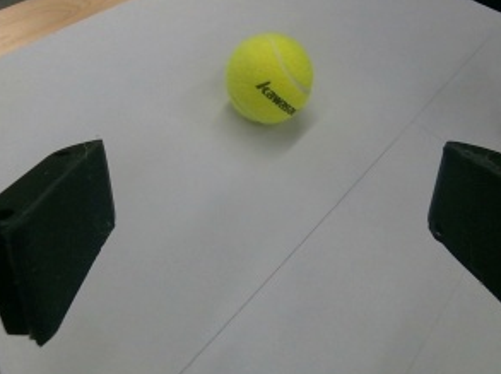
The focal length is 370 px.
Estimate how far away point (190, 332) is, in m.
0.20
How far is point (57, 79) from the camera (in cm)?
30.8
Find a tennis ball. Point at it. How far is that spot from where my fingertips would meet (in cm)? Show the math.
Where the fingertips would meet: pixel (264, 175), depth ≈ 10.8 cm
Tennis ball: pixel (269, 70), depth ≈ 25.4 cm
Forward = object depth − fingertip depth = 25.4 − 10.8 = 14.6 cm
Right of the fingertips ≈ 1.0 cm
Down from the fingertips ≈ -7.8 cm
Total distance = √(forward² + right² + down²) = √(14.6² + 1.0² + (-7.8)²) = 16.6 cm
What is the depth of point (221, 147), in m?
0.28
